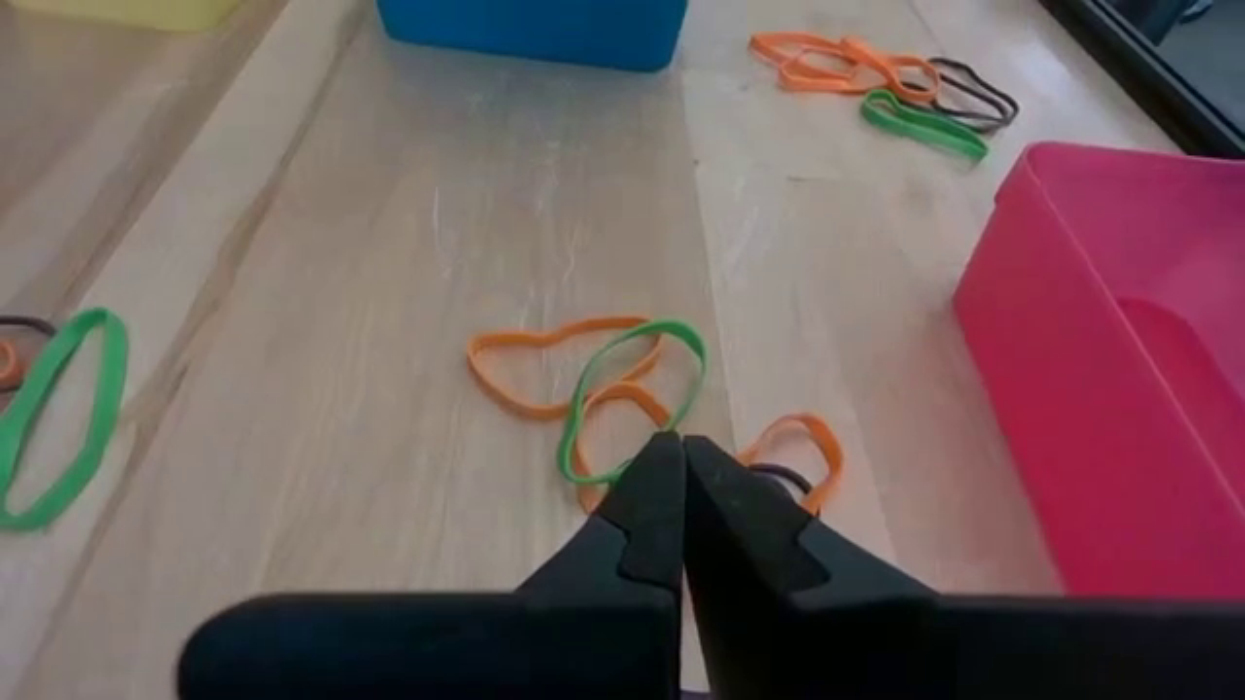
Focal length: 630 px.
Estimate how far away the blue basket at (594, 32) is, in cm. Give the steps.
Actual span ≈ 16.1 cm
Edges: (391, 35), (677, 35)
Span in the image = 677 - 391 = 286 px
Distance from the camera = focal length * actual span / span in the image = 630 * 16.1 / 286 = 35.5 cm
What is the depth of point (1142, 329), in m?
0.273
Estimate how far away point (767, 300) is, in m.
0.261
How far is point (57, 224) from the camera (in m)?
0.246
